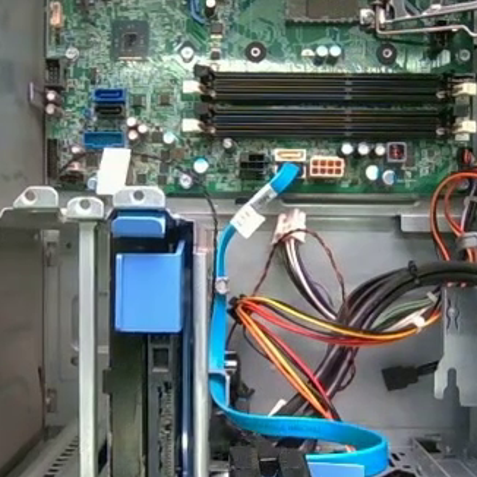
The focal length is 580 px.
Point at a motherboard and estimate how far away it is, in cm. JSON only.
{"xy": [220, 49], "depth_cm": 32.9}
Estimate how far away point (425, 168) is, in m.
0.329
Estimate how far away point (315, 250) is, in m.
0.339
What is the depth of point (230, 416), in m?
0.239
